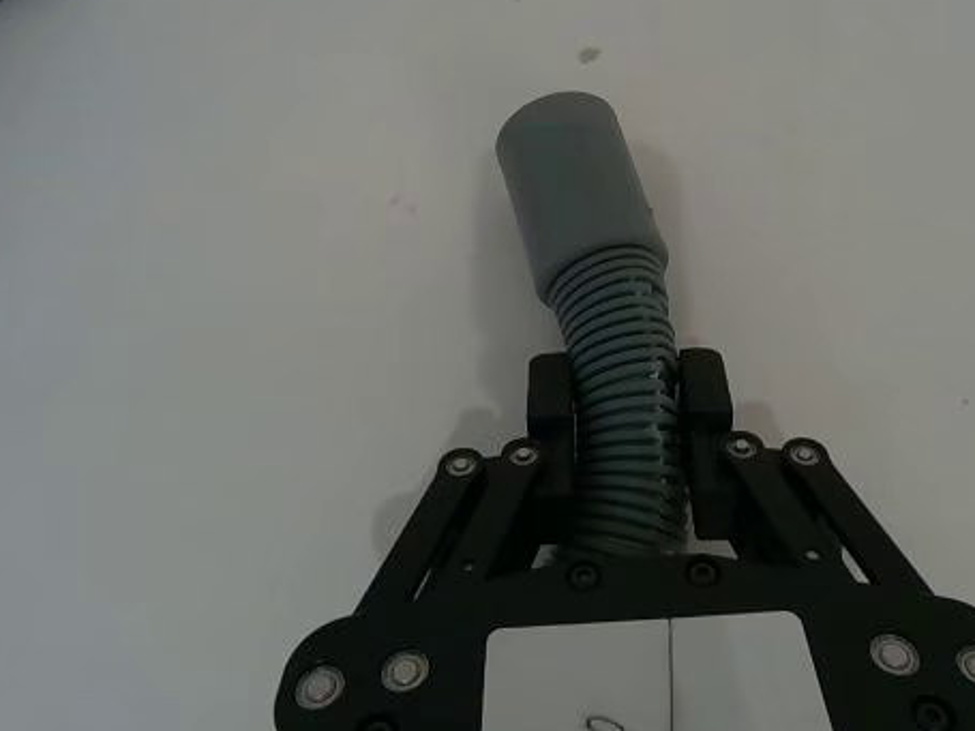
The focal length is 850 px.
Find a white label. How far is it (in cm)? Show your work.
Pixel: (667, 691)
Edge pixels: (483, 710), (823, 710)
Apparent span = 823 - 483 = 340 px
Real span ≈ 4.1 cm
Distance from the camera = focal length · real span / apparent span = 850 · 4.1 / 340 = 10.2 cm
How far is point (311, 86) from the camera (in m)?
0.199
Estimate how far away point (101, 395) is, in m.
0.169
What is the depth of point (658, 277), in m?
0.167
